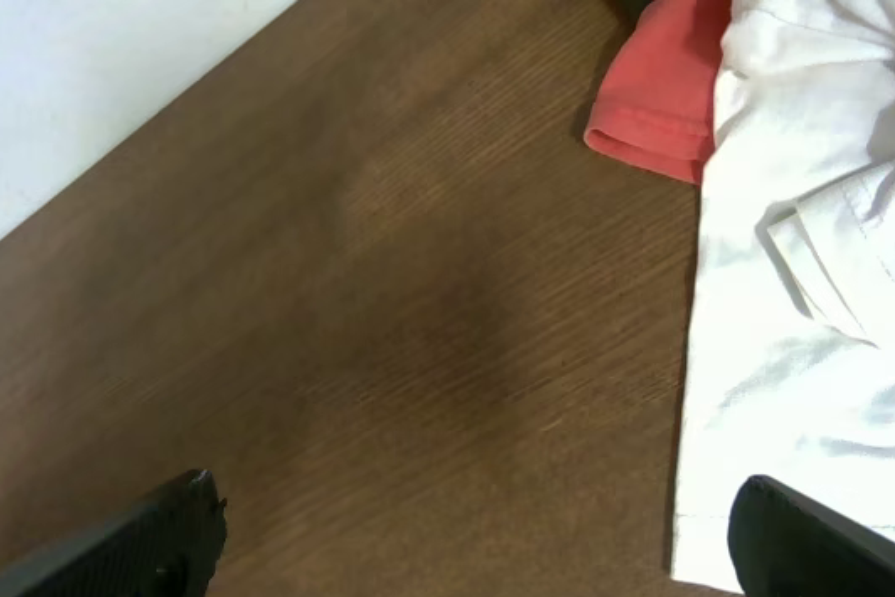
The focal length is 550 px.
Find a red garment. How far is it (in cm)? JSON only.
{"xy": [651, 118], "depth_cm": 20.3}
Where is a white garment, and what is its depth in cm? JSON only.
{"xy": [860, 236], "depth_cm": 16.5}
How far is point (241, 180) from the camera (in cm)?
28.0
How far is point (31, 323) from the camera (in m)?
0.313
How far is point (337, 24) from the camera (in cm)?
27.9
